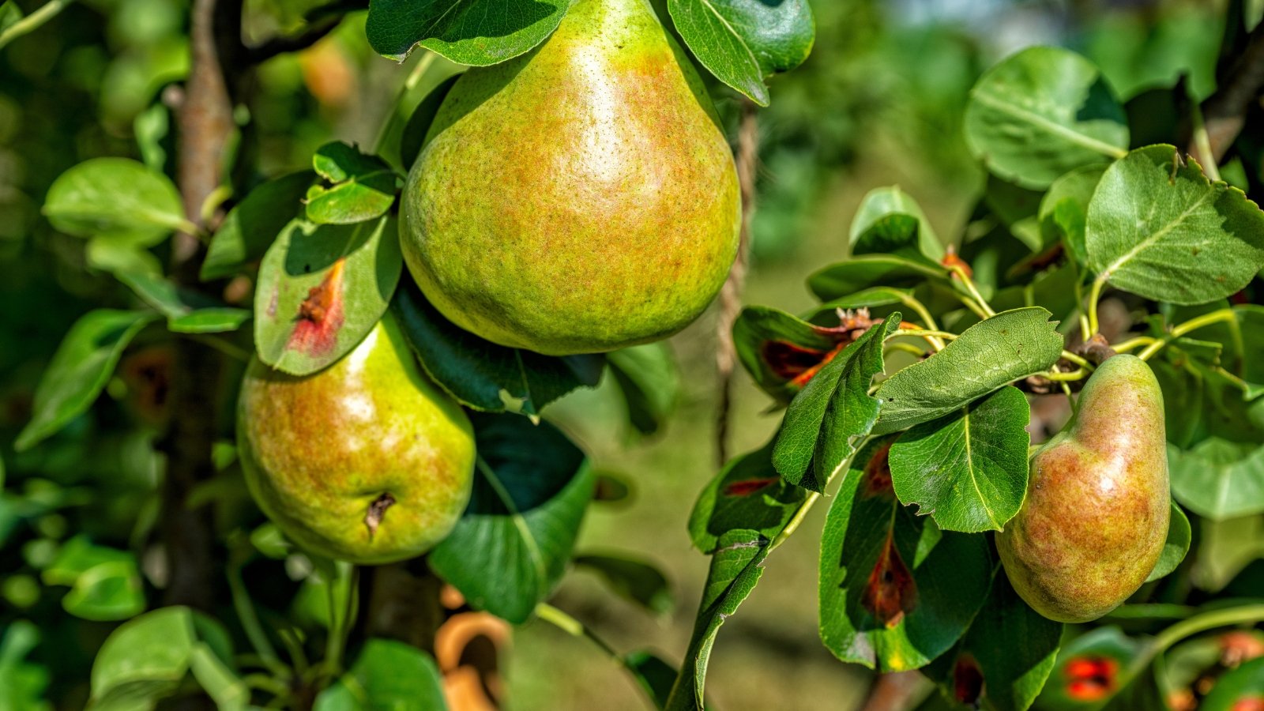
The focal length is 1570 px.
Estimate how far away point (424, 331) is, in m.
0.42
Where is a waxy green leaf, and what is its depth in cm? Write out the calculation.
Location: (516, 517)
Endpoints: (490, 611), (541, 424)
Size in pixels = √((541 − 490)² + (611 − 424)²) = 194 px
Actual size ≈ 6.0 cm
Depth = focal length × actual size / size in pixels = 1570 × 6.0 / 194 = 48.6 cm
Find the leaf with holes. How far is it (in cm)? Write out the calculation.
Location: (894, 574)
Endpoints: (859, 453), (922, 666)
Size in pixels = √((922 − 859)² + (666 − 453)²) = 222 px
Actual size ≈ 5.7 cm
Depth = focal length × actual size / size in pixels = 1570 × 5.7 / 222 = 40.3 cm
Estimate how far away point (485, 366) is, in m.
0.42
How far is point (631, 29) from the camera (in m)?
0.38
